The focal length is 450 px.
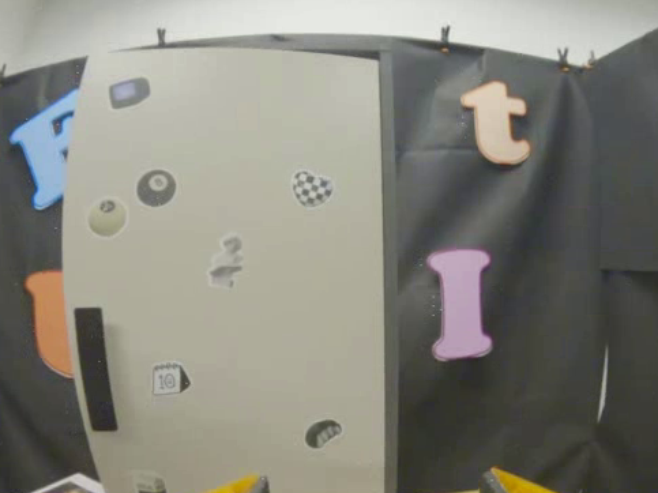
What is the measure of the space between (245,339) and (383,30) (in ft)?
3.73

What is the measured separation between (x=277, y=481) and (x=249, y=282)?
0.29 meters

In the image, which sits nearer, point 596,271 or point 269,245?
point 269,245

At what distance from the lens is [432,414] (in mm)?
1054

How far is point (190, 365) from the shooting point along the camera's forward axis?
47.8 centimetres

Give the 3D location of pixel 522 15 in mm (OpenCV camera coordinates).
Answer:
(600, -918, 1197)

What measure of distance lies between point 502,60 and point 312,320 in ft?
3.70

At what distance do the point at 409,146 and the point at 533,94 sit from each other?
0.44 metres

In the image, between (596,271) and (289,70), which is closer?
(289,70)

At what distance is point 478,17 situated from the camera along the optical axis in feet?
3.92

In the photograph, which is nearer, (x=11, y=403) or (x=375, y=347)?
(x=375, y=347)

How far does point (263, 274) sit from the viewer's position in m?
0.50

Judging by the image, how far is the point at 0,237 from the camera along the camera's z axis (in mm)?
1007

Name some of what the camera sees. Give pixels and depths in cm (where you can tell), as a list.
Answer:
- tall pale shoe cabinet (232, 304): 49.2 cm
- dark vertical handle (94, 369)

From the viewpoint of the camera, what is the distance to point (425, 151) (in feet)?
3.70

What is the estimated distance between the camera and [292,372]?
0.50 metres

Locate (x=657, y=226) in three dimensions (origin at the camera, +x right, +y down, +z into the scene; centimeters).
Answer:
(79.6, -9.6, 88.7)

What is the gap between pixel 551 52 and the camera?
118.0 cm
